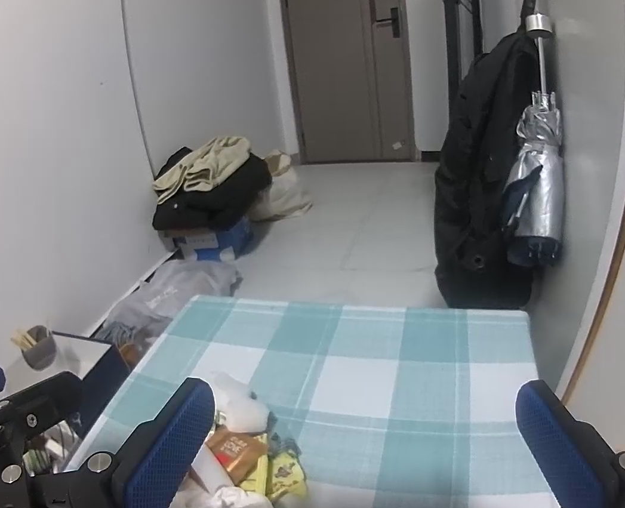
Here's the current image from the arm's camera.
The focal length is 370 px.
> What's the depth to point [246, 328]? (Unit: meters)
Roughly 0.43 meters from the viewpoint.
> What's the range from the camera to point [136, 182]? (Unit: meters)
Close to 1.29 meters.
> between point [297, 272] and point [292, 187] which is further from camera
The farther one is point [292, 187].
> distance camera point [206, 209]
(Unit: meters)
Its depth is about 1.27 meters.
> How far are point [206, 209] and point [292, 187] from each other? (Unit: meters)
Looks like 0.56 meters.
> What's the distance from my viewpoint to point [250, 87]? (Unit: meters)
Looks like 2.07 meters.
